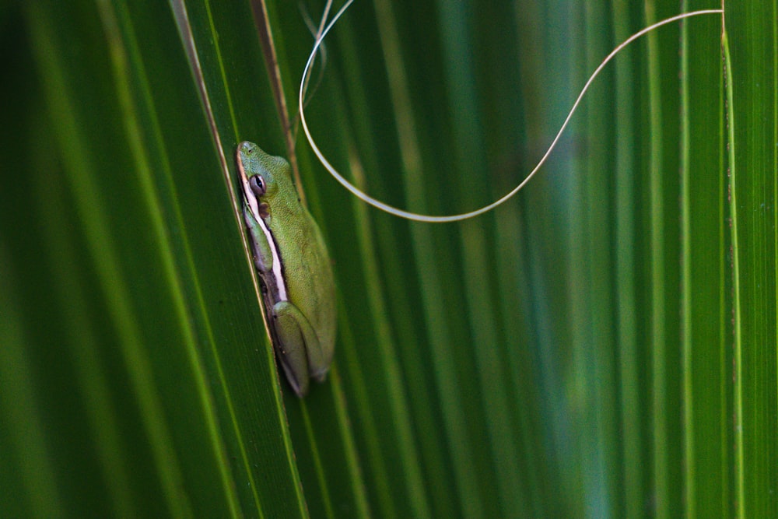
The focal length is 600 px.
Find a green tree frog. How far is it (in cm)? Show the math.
Pixel: (289, 268)
Endpoints: (254, 144), (317, 380)
Size in the image = √((317 − 254)² + (380 − 144)²) = 244 px
Real size ≈ 4.0 cm
Distance from the camera = focal length × real size / size in the image = 600 × 4.0 / 244 = 9.8 cm
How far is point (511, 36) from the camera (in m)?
0.11
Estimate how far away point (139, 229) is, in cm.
5.9
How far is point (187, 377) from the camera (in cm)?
6.2
